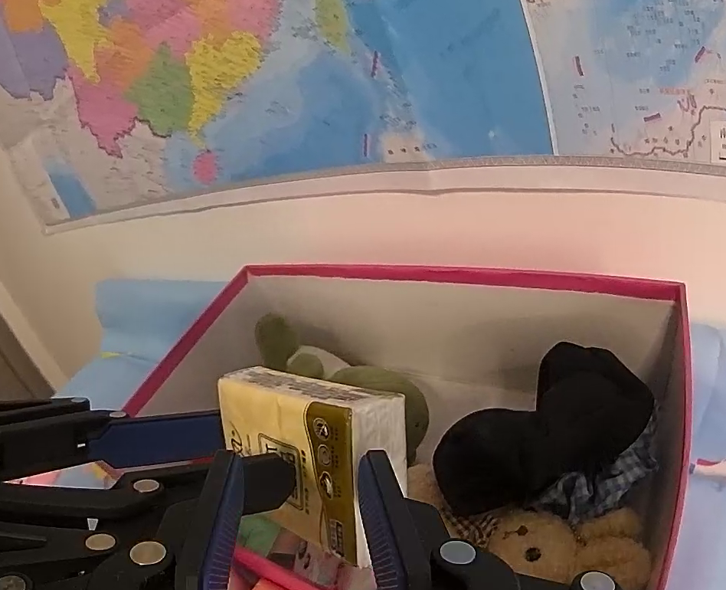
Which one is less deep in the scene, pixel (310, 470) or pixel (122, 515)?
Answer: pixel (122, 515)
Please determine how far apart pixel (122, 515) and pixel (408, 412) are. In cm, please. Just the number.
Answer: 16.9
delta depth pixel (106, 372) vs pixel (646, 565) (cm)? Just the number.
Answer: 34.9
If I'm looking through this camera, how far away is pixel (408, 412) (cm)? Just the number.
Answer: 24.1
How far is pixel (106, 372) located from pixel (179, 488) (cm)? Just the number.
Answer: 45.0
What's the depth of pixel (179, 488) in this frame (cm)? Just the number.
Answer: 11.3
Can you measure pixel (646, 565) to pixel (598, 39) (cm)? Just the number.
Answer: 22.6
